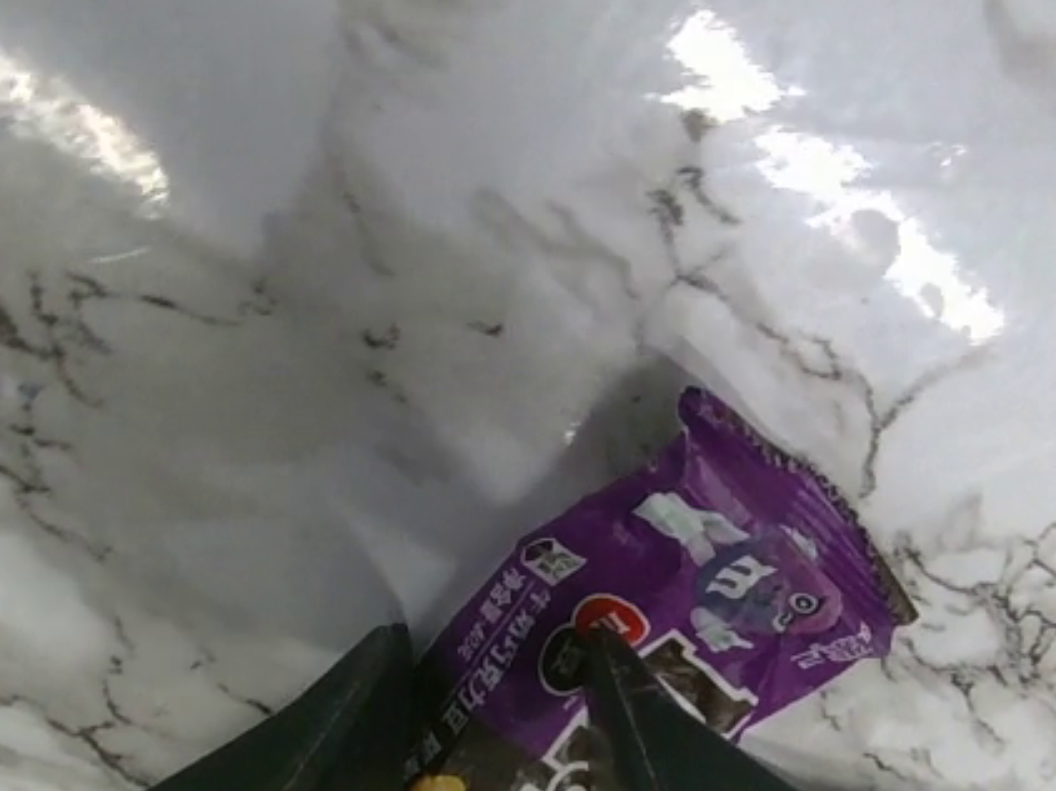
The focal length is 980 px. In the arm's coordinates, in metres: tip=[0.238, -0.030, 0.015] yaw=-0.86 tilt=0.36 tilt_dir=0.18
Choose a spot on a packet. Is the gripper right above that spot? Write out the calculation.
Packet: at (721, 554)
Going straight down, the gripper lands at: (495, 651)
Gap right in the image ≈ 0.032 m
Gap up in the image ≈ 0.019 m
Image right, in the arm's axes = (cos(yaw), sin(yaw)) = (cos(-0.86), sin(-0.86)) = (0.652, -0.758)
Image up, in the arm's axes = (-sin(yaw), cos(yaw)) = (0.758, 0.652)
Move = gap right × image right + gap up × image up = 0.032 × (0.652, -0.758) + 0.019 × (0.758, 0.652) = (0.035, -0.012) m
Goal = tip + move = (0.238, -0.030) + (0.035, -0.012) = (0.273, -0.042) m
Length of the move = √(0.035² + (-0.012)²) = 0.037 m
Lined up (within 0.02 m)? 0.037 ≥ 0.02, so no
